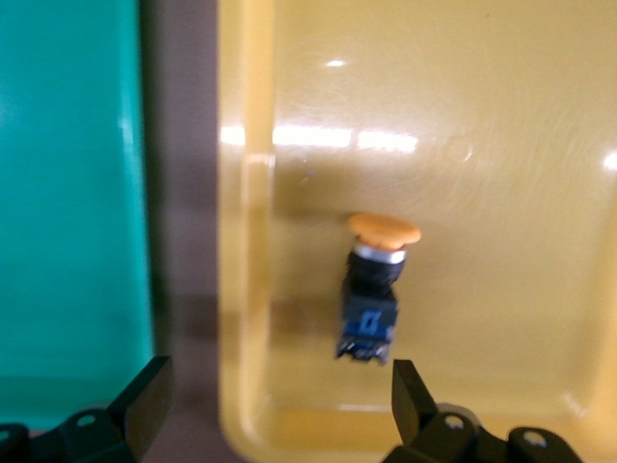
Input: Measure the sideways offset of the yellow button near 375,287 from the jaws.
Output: 4.6 cm to the right
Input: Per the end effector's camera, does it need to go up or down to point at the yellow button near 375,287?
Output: up
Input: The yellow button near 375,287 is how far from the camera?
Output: around 20.2 cm
